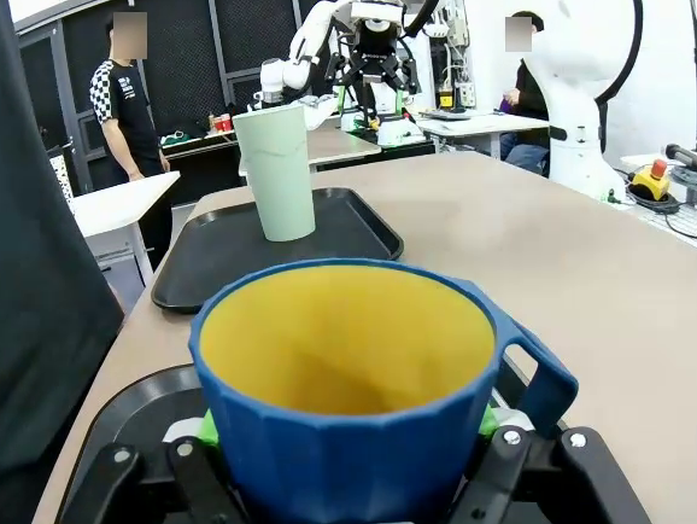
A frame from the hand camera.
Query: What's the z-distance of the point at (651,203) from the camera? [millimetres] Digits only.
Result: 827
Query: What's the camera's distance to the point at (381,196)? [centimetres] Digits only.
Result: 66.0
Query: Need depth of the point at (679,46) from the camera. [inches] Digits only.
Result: 71.2
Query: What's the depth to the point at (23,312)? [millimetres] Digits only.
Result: 274
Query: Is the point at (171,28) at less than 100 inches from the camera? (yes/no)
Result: no
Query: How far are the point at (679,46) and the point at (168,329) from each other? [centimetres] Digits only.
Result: 288.4
